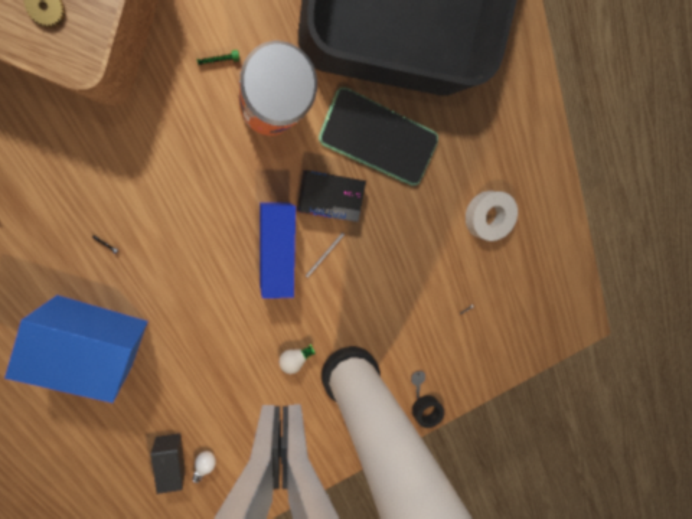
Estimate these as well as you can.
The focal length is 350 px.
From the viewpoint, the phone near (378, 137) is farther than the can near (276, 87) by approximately 14.6 centimetres.
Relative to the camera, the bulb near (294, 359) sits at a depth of 49.1 centimetres.
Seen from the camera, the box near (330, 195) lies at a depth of 45.4 centimetres.
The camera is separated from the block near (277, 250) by 42.7 centimetres.
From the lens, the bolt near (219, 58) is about 39.2 centimetres away.
